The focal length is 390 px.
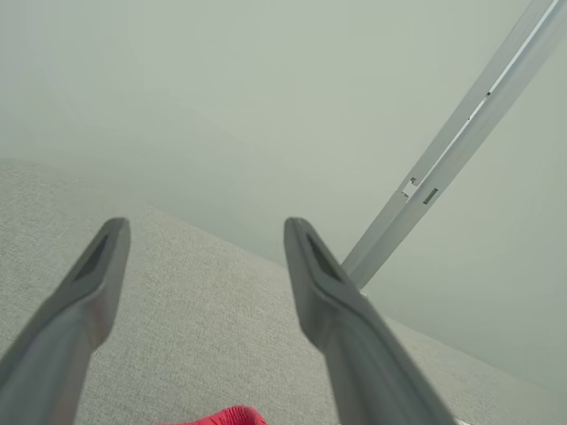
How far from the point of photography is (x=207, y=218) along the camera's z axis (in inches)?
31.84

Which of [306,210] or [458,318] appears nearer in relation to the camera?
[306,210]

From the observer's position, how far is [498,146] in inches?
30.42

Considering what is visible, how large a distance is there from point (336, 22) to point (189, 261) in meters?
0.484

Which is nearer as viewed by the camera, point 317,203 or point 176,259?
point 176,259

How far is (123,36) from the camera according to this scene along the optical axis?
647 mm

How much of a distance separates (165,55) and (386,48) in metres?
0.379

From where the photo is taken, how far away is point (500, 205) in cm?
81.9

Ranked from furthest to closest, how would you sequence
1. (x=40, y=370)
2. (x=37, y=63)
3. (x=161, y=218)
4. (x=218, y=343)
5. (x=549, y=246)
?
(x=549, y=246) → (x=37, y=63) → (x=161, y=218) → (x=218, y=343) → (x=40, y=370)

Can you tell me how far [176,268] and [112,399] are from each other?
0.550 ft

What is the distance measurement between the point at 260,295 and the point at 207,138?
39.8 cm

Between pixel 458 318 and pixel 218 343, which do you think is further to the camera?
pixel 458 318

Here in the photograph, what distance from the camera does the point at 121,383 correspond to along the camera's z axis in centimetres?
26.1

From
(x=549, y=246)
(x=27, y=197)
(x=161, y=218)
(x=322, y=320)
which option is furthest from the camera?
(x=549, y=246)

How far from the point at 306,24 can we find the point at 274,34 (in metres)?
0.054

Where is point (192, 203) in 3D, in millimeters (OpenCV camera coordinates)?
(-190, -20, 793)

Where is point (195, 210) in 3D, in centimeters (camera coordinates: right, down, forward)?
(-18.3, -0.3, 80.0)

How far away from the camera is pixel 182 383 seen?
28.9 cm

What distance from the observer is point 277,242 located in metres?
0.838

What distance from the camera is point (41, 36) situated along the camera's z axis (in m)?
0.635

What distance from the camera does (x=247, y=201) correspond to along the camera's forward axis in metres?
0.797

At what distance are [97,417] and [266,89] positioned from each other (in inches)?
23.66

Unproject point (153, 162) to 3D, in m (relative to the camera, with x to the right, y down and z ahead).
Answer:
(-0.262, -0.103, 0.752)
